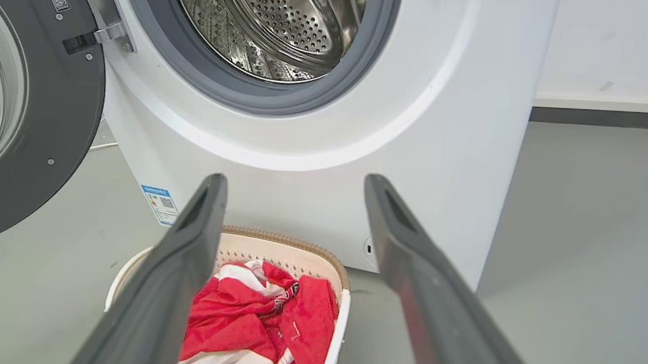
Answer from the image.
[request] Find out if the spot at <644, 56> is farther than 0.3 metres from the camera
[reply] yes
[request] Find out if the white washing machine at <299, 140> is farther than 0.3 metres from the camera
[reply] yes
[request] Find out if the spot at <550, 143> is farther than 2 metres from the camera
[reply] no
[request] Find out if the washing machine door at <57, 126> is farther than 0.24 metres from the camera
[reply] yes
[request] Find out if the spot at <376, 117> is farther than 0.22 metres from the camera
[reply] yes
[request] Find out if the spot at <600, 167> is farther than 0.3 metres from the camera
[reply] yes
